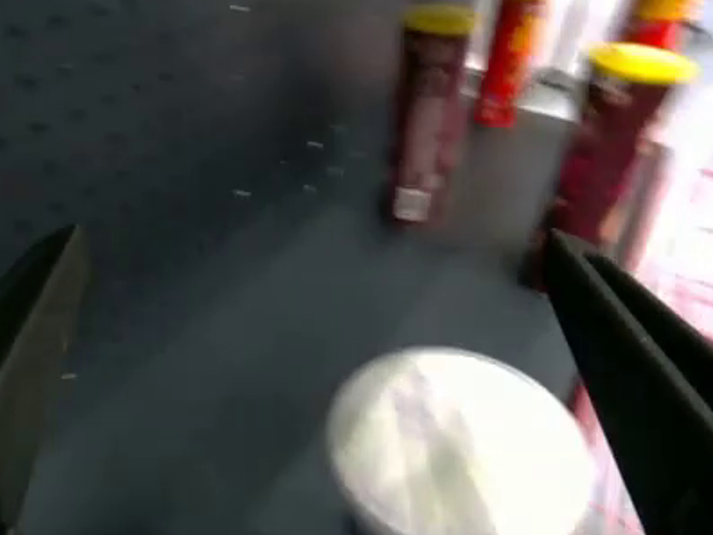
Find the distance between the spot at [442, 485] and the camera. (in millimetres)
157 mm

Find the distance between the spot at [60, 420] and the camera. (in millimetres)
380 mm

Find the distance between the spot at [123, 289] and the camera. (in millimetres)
407 mm

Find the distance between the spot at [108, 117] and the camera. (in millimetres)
349 mm

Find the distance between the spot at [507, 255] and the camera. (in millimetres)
610 mm

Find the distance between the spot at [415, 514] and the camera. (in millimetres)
150 mm

